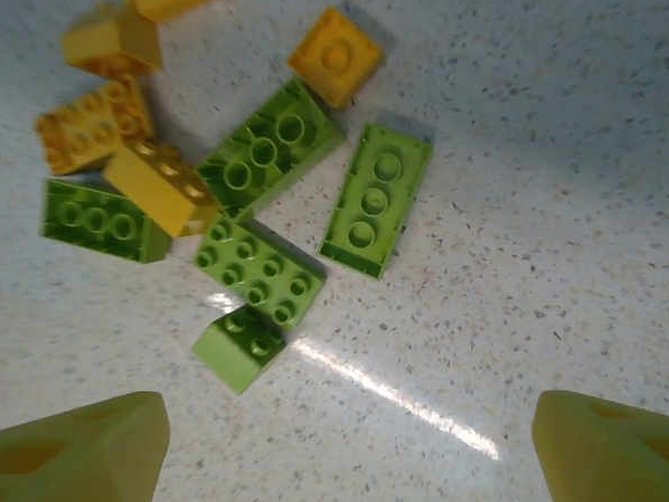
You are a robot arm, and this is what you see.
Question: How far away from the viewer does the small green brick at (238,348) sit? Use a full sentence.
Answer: Relative to the camera, the small green brick at (238,348) sits at a depth of 19.9 cm.

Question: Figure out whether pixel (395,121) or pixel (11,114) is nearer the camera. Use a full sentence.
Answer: Comparing pixel (11,114) with pixel (395,121), the nearer to the camera is pixel (395,121).

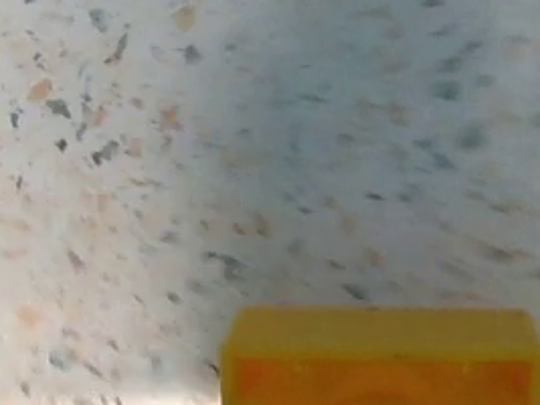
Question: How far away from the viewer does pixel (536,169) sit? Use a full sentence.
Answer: Relative to the camera, pixel (536,169) sits at a depth of 10.0 cm.

